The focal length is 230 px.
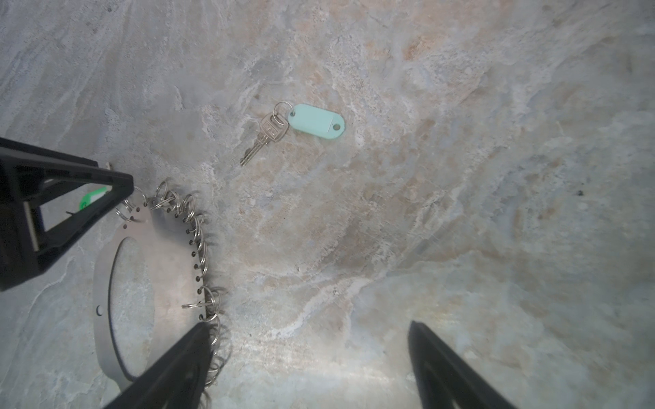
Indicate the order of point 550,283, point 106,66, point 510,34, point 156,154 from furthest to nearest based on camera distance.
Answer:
point 106,66 > point 156,154 > point 510,34 > point 550,283

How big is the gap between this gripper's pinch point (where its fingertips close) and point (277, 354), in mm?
108

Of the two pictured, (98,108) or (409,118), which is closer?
(409,118)

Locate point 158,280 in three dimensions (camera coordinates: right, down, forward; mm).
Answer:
(-138, 63, 205)

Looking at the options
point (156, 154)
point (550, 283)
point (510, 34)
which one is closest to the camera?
point (550, 283)

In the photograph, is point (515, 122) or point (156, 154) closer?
point (515, 122)

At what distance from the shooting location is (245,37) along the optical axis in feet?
0.725

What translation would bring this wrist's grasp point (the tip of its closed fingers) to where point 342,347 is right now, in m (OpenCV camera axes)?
(0.021, 0.050, 0.079)

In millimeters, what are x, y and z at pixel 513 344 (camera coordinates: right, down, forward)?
(137, 89, 156)

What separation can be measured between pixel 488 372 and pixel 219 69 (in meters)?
0.318

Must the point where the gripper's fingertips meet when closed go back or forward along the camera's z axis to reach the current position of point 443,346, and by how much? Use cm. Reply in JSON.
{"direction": "back", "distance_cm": 1.8}

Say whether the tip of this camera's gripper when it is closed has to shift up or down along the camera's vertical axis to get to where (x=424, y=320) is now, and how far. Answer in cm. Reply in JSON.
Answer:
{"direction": "down", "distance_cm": 2.8}

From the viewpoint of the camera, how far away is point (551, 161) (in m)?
0.165

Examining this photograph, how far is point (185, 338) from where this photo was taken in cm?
8.2

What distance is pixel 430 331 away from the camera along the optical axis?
3.32 inches

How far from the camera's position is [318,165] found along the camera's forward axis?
194mm

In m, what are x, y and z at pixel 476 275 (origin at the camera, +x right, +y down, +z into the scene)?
(0.117, 0.048, 0.164)

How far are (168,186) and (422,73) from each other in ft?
0.794

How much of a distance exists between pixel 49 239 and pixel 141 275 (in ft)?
0.261

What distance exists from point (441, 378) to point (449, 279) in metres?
0.110

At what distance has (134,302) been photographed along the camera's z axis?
0.677ft

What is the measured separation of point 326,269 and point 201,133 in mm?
164

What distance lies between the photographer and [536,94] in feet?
0.564

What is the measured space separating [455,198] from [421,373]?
0.415 ft

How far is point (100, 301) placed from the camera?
21.2 centimetres

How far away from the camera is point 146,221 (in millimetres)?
214

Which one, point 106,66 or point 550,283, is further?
point 106,66
